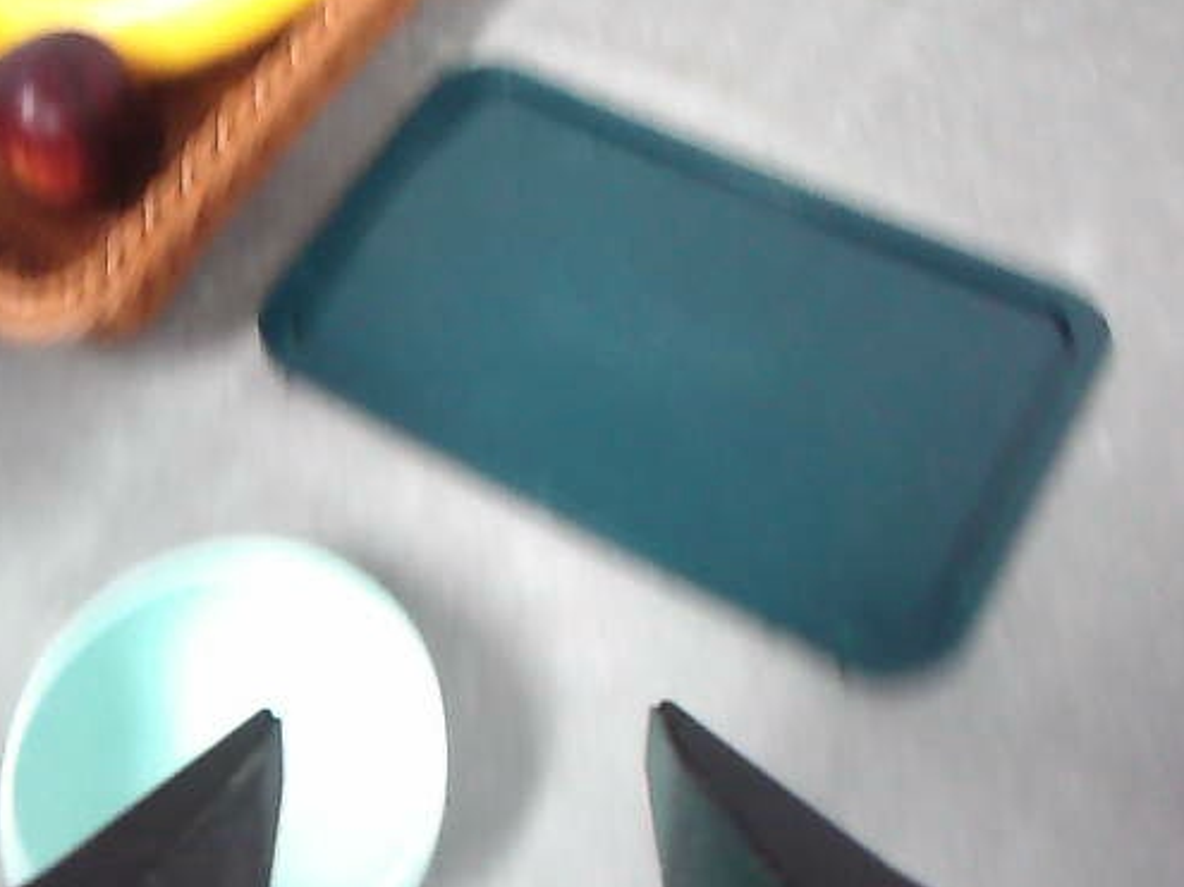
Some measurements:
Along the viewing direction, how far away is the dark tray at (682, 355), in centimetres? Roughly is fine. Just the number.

38

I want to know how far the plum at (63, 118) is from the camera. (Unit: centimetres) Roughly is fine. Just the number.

37

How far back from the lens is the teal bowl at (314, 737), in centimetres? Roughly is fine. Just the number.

34

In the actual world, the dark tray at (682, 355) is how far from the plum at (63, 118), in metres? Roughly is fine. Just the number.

0.23

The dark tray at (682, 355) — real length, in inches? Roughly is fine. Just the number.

10

